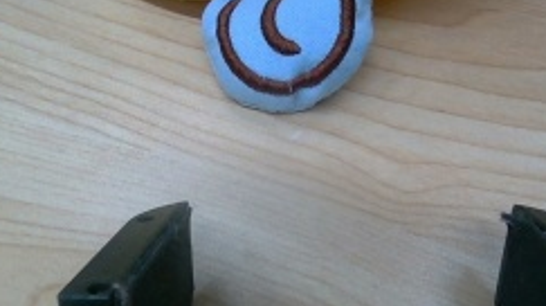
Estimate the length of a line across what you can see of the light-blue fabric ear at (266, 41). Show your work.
True size ≈ 4.1 cm
Opposite edges: (210, 55), (370, 16)
Size in the image = √((370 - 210)² + (55 - 16)²) = 165 px
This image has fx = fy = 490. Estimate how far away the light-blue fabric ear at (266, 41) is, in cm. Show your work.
Depth = focal length · true size / size in the image = 490 · 4.1 / 165 = 12.2 cm
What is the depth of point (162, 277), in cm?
7.8
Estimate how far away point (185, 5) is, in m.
0.154
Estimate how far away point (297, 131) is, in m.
0.129
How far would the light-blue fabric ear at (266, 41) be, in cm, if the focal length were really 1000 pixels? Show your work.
Depth = focal length · true size / size in the image = 1000 · 4.1 / 165 = 24.8 cm
